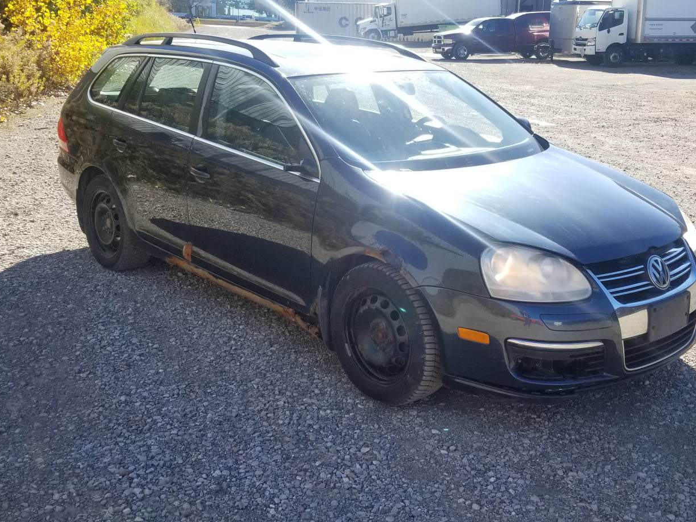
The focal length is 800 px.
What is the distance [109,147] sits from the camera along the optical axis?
5.37m

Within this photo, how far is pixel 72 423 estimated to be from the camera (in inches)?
147

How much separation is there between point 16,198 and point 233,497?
5.74m

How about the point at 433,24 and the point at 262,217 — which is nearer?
the point at 262,217

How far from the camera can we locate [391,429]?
3647 mm

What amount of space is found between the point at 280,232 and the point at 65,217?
391 centimetres

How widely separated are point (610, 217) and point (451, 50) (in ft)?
97.8

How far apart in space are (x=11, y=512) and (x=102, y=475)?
359 millimetres

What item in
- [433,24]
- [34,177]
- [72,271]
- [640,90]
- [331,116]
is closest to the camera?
[331,116]

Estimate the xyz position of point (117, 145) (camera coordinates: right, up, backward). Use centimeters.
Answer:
(-149, 75, -528)

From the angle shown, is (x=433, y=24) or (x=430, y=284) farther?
(x=433, y=24)

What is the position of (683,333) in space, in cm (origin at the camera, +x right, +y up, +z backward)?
(158, -34, -367)

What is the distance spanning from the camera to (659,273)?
3494 mm

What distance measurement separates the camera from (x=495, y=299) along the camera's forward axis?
10.8 feet

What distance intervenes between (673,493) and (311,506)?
143 cm

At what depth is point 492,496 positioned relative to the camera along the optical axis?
3.14m

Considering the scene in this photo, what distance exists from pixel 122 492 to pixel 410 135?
2285 mm

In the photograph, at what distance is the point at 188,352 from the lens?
4.48m

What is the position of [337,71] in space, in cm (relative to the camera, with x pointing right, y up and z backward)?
(-6, 106, -449)

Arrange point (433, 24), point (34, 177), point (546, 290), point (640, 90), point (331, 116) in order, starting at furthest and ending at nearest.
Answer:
1. point (433, 24)
2. point (640, 90)
3. point (34, 177)
4. point (331, 116)
5. point (546, 290)

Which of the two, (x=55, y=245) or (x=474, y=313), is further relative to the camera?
(x=55, y=245)

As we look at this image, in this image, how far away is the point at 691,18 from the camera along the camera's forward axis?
2829 cm

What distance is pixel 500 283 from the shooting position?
331cm
